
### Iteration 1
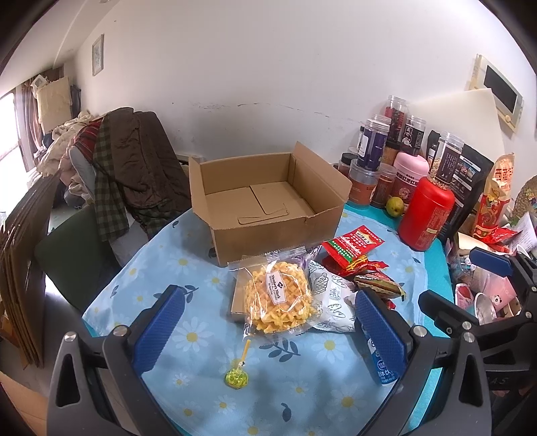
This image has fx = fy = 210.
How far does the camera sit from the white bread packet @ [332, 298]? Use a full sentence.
The depth of the white bread packet @ [332, 298] is 25.4 cm.
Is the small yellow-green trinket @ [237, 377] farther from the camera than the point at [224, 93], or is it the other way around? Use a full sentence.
As for the small yellow-green trinket @ [237, 377] and the point at [224, 93], the farther away is the point at [224, 93].
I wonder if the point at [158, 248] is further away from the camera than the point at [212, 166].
no
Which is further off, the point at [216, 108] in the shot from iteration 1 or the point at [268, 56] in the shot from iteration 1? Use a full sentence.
Ranking the point at [216, 108] in the shot from iteration 1 and the point at [268, 56] in the shot from iteration 1 by depth, the farther comes out as the point at [216, 108] in the shot from iteration 1.
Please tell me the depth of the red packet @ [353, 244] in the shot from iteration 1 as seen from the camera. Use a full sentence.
The scene depth at the red packet @ [353, 244] in the shot from iteration 1 is 33.3 cm.

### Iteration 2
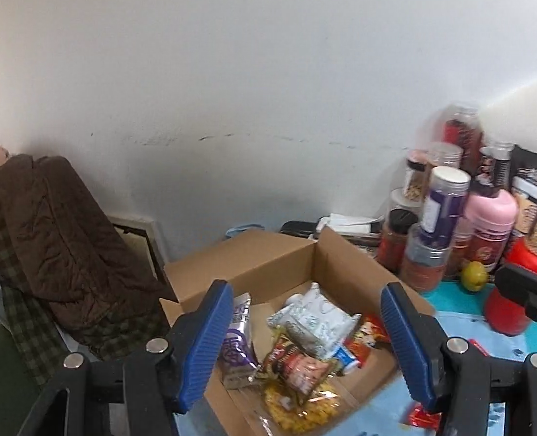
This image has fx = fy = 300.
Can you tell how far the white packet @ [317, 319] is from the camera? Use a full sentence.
Along the camera's viewing axis, the white packet @ [317, 319] is 36.9 cm out.
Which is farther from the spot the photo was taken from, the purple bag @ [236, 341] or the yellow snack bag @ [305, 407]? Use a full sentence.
Between the purple bag @ [236, 341] and the yellow snack bag @ [305, 407], the greater distance from the camera belongs to the purple bag.
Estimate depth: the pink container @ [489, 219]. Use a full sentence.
The camera sees the pink container @ [489, 219] at a depth of 42.7 cm.

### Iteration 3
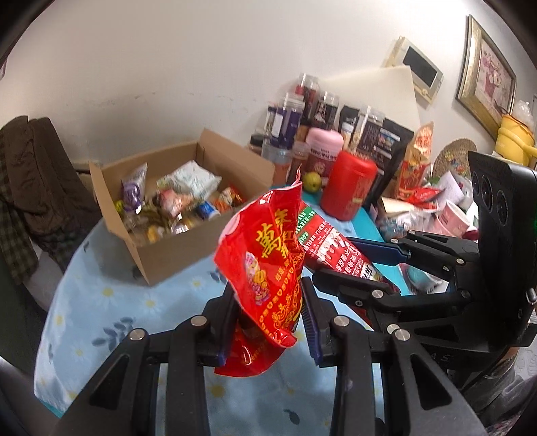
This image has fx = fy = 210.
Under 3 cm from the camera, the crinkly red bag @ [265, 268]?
no
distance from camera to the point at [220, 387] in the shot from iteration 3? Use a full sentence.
The camera sees the point at [220, 387] in the shot from iteration 3 at a depth of 16.7 cm.
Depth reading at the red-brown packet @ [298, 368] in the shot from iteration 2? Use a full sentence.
The picture puts the red-brown packet @ [298, 368] in the shot from iteration 2 at a depth of 30.8 cm.
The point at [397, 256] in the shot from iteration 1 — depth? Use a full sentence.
The distance between the lens and the point at [397, 256] in the shot from iteration 1 is 37.4 cm.
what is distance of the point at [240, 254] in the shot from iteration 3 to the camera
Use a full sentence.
From the lens, the point at [240, 254] in the shot from iteration 3 is about 7.1 cm away.
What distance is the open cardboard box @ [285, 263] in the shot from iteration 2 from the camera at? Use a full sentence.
The picture puts the open cardboard box @ [285, 263] in the shot from iteration 2 at a depth of 46.5 cm.
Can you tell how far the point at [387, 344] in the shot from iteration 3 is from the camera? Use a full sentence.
The depth of the point at [387, 344] in the shot from iteration 3 is 6.1 cm.
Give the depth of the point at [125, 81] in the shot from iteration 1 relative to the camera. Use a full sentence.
Measured from the camera, the point at [125, 81] in the shot from iteration 1 is 88.8 cm away.
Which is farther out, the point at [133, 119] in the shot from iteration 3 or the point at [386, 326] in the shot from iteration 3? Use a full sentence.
Between the point at [133, 119] in the shot from iteration 3 and the point at [386, 326] in the shot from iteration 3, the greater distance from the camera belongs to the point at [133, 119] in the shot from iteration 3.
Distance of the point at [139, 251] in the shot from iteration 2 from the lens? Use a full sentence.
The distance between the camera and the point at [139, 251] in the shot from iteration 2 comes out to 95.7 cm.
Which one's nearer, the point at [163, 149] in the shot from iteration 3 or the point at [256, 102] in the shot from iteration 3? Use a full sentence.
Between the point at [163, 149] in the shot from iteration 3 and the point at [256, 102] in the shot from iteration 3, the one more in the foreground is the point at [163, 149] in the shot from iteration 3.
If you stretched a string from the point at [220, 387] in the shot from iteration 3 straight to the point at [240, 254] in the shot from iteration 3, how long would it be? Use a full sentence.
A straight line from the point at [220, 387] in the shot from iteration 3 to the point at [240, 254] in the shot from iteration 3 would be 20.3 cm long.
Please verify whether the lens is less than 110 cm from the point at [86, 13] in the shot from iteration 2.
yes
